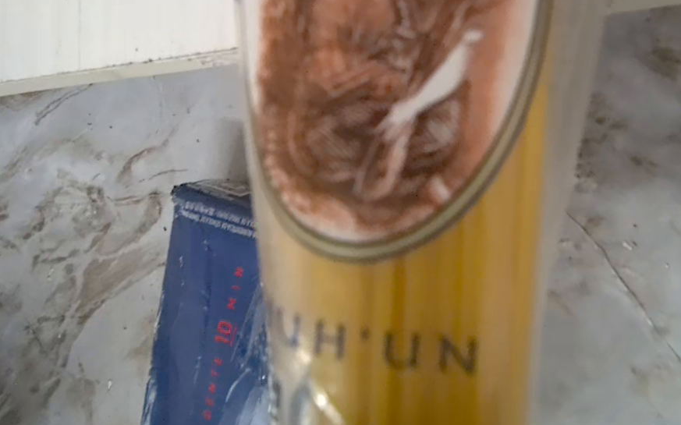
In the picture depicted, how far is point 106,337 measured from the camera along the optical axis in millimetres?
268

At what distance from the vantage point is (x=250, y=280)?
185 millimetres

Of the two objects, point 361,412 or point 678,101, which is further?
point 678,101

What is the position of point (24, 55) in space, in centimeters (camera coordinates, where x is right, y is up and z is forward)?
(-10.3, 5.0, 18.4)

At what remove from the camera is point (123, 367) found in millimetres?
264

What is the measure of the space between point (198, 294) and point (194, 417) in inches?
1.47

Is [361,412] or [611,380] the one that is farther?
[611,380]

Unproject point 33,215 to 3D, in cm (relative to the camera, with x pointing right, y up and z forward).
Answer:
(-14.8, 0.2, 28.6)

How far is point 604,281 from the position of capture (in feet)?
0.548

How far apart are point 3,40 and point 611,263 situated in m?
0.215

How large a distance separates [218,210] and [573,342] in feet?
0.417

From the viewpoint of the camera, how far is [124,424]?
10.49 inches

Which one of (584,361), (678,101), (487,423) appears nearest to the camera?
(487,423)

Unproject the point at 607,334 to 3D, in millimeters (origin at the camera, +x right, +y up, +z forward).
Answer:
(87, -36, 168)

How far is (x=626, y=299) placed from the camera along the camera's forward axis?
16.5 cm

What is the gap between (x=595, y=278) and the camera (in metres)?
0.168

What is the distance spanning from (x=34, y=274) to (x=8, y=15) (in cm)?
13.8

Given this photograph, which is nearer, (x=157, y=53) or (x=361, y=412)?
(x=361, y=412)

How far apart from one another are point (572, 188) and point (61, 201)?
0.236m

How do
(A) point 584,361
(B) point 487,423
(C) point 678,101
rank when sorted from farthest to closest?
1. (A) point 584,361
2. (C) point 678,101
3. (B) point 487,423

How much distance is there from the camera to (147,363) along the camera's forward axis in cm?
25.8

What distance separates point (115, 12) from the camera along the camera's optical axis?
0.165 meters

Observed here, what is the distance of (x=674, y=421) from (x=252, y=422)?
0.435 ft
